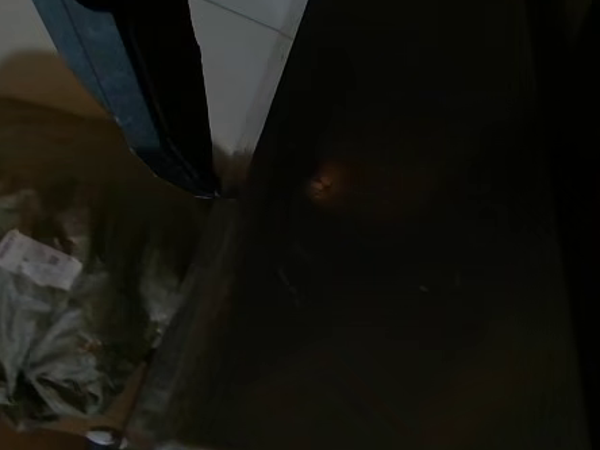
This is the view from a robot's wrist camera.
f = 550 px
does pixel 399,106 sit closer to the lens than pixel 334,391 does
(1) No (2) Yes

1

Nearer to camera: pixel 199,435, or pixel 392,100?
(1) pixel 199,435 (2) pixel 392,100

1

Determine whether pixel 229,297 is positioned at a distance of less than 0.04m from the camera.
(1) Yes (2) No

2

What distance is pixel 420,357 from the camera at?
(1) 0.070m (2) 0.044m (3) 0.111m

1

What's the distance to pixel 99,238 from the camera position?
(1) 1.127m (2) 0.670m (3) 1.897m (4) 0.398m

2

